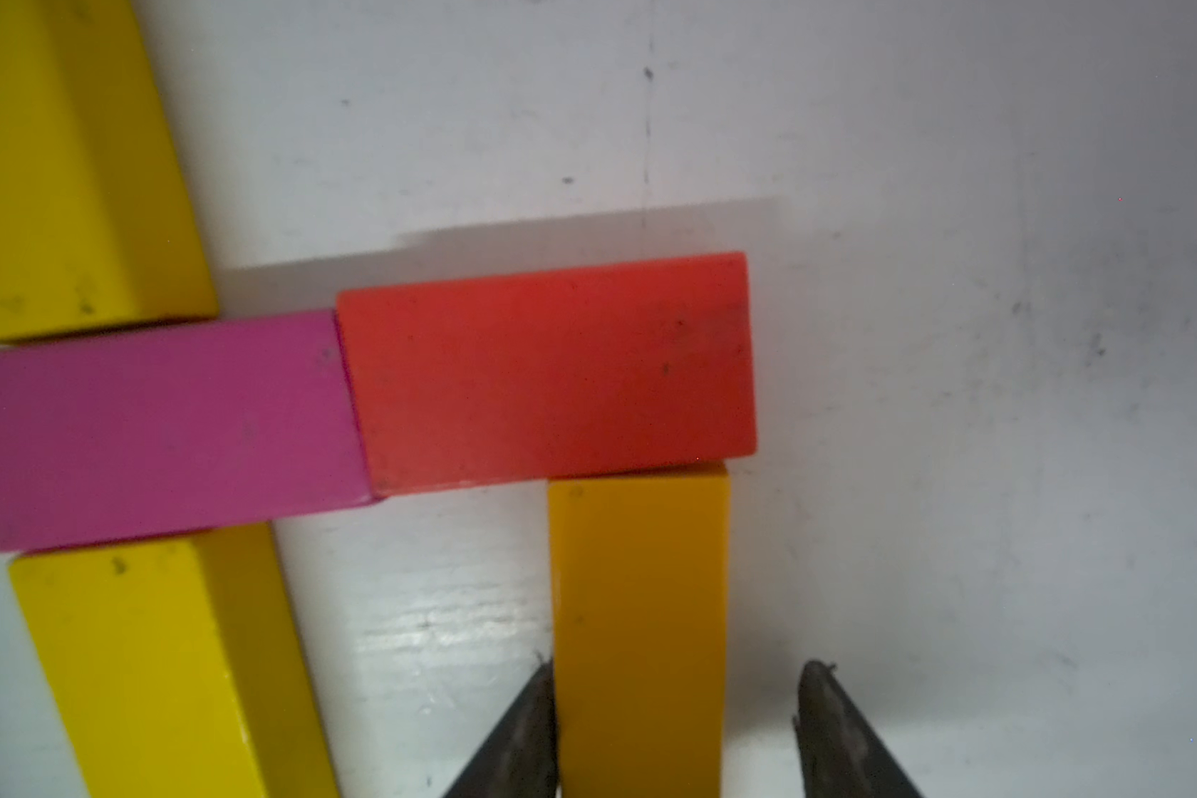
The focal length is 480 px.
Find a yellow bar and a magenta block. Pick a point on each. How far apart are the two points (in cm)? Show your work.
Yellow bar: pixel (638, 531), depth ≈ 7.2 cm
Magenta block: pixel (182, 427), depth ≈ 6.7 cm
Offset in the image plane ≈ 6.5 cm
Depth offset = 7.2 - 6.7 = 0.5 cm
Straight-line distance = √(offset in the image plane² + depth offset²) = √(6.5² + 0.5²) = 6.5 cm
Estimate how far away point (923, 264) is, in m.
0.084
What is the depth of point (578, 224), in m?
0.078
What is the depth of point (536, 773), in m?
0.077
